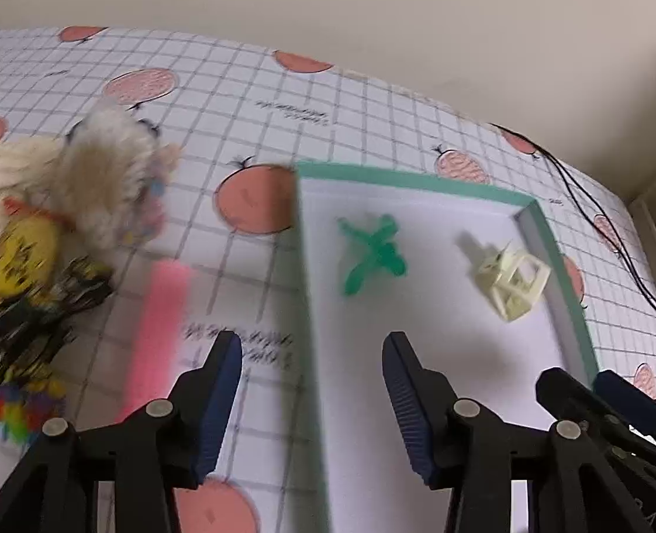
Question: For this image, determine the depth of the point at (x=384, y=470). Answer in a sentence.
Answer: Seen from the camera, the point at (x=384, y=470) lies at a depth of 0.18 metres.

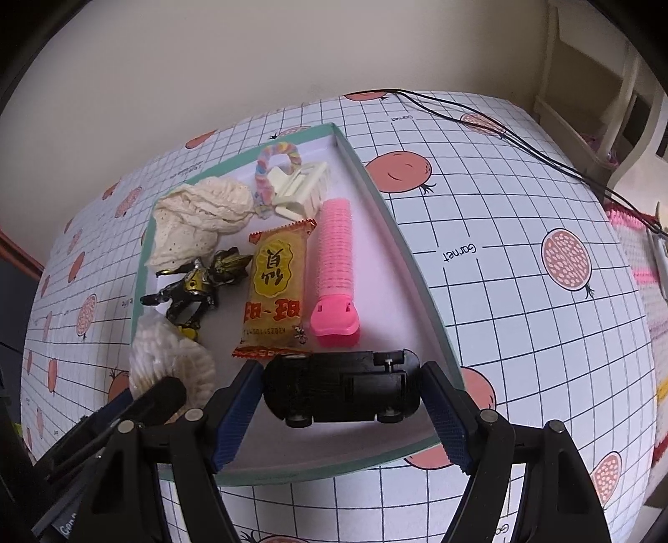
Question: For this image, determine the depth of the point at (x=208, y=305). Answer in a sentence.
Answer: Seen from the camera, the point at (x=208, y=305) lies at a depth of 0.18 metres.

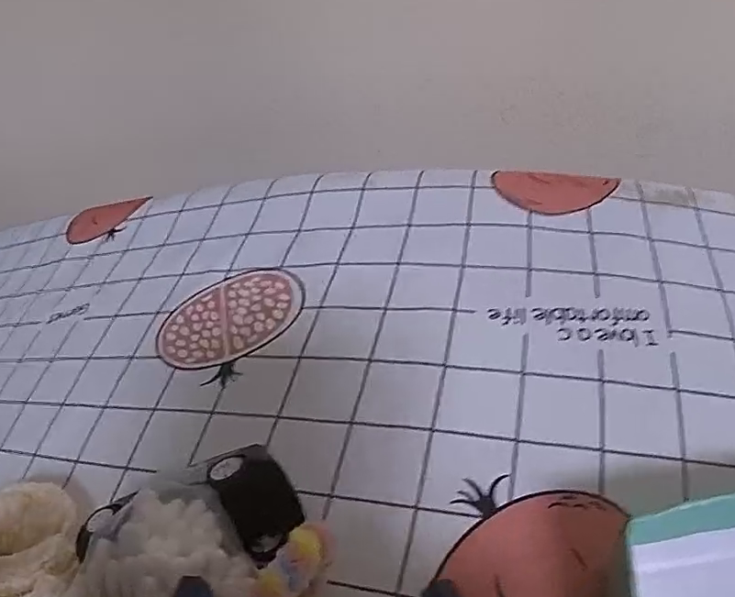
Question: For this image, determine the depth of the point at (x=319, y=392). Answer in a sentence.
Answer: Seen from the camera, the point at (x=319, y=392) lies at a depth of 0.21 metres.

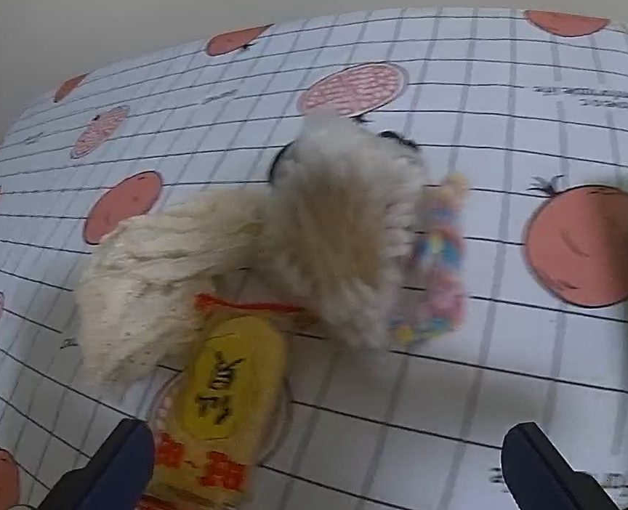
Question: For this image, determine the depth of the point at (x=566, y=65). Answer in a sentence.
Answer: Seen from the camera, the point at (x=566, y=65) lies at a depth of 0.24 metres.

